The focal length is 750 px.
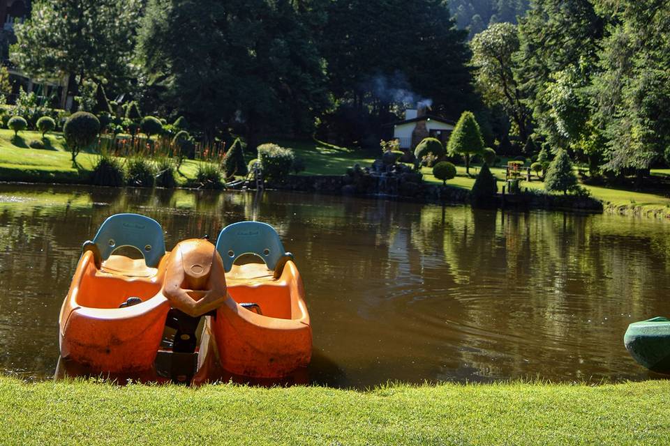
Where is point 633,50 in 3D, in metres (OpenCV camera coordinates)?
(13.99, -8.10, 35.25)

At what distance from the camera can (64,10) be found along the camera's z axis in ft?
153

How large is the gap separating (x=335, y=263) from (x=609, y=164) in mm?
25436

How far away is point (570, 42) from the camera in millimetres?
47875

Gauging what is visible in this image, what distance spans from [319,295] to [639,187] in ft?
117

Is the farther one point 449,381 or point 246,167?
point 246,167

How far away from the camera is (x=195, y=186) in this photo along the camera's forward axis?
36.0 metres

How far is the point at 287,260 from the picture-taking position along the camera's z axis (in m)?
9.02

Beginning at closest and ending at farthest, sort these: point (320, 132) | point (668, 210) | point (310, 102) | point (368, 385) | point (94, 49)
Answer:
point (368, 385)
point (668, 210)
point (94, 49)
point (310, 102)
point (320, 132)

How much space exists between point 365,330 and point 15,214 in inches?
508

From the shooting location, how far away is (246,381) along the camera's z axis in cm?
708

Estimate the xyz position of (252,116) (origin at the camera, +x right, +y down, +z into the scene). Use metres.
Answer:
(-5.99, -7.76, 54.50)

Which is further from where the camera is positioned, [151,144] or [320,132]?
[320,132]

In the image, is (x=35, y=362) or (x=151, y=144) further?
(x=151, y=144)

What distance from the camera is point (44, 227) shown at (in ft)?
55.9

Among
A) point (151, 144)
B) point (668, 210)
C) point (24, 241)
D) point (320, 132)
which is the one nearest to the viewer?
point (24, 241)

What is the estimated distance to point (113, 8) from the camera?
48625 millimetres

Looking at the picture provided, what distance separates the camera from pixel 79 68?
4766 cm

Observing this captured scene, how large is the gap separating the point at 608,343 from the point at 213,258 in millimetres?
5166

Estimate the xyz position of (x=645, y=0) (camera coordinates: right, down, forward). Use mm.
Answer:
(13641, -9805, 33062)

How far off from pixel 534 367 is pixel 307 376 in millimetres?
2556

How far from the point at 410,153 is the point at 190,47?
679 inches

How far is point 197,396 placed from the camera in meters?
5.64
